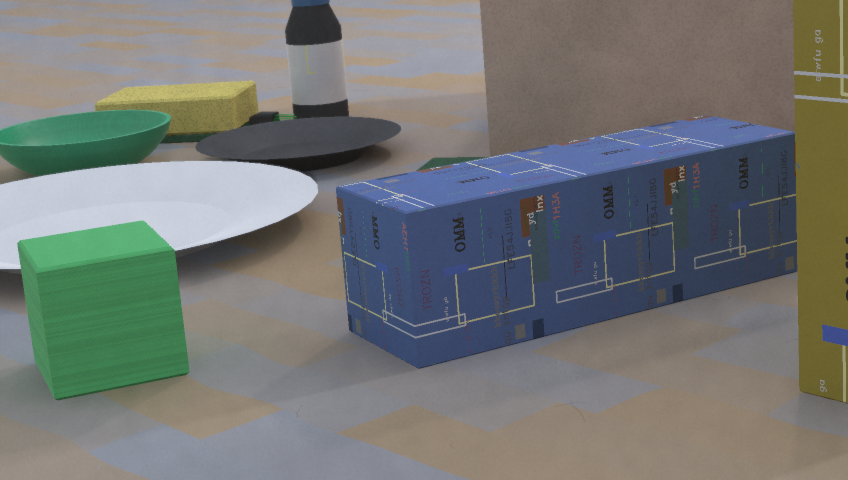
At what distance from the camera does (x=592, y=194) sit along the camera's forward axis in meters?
0.674

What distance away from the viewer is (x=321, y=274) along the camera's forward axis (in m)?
0.800

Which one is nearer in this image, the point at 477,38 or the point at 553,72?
the point at 553,72

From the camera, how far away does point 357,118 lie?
113.7 cm

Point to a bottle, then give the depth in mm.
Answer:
(316, 60), 1203 mm

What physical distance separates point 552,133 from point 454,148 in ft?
0.605

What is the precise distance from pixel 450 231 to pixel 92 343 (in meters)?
0.155

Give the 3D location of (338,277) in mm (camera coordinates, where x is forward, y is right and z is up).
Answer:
(792, -43, -19)

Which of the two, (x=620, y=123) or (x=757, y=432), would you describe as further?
(x=620, y=123)

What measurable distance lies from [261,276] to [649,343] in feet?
0.765

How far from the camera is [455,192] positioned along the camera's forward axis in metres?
0.657

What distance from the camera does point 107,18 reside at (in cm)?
210.1

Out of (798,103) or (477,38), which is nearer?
(798,103)

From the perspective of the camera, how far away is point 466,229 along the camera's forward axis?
2.120ft

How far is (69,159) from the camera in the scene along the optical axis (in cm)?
104.3

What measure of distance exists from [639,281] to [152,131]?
1.563 ft

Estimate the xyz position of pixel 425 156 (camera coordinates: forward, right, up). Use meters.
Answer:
(1.064, 0.001, 0.057)

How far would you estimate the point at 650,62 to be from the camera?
883 millimetres

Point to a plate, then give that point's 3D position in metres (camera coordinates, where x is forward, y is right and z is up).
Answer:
(300, 142), at (1.126, -0.089, 0.070)
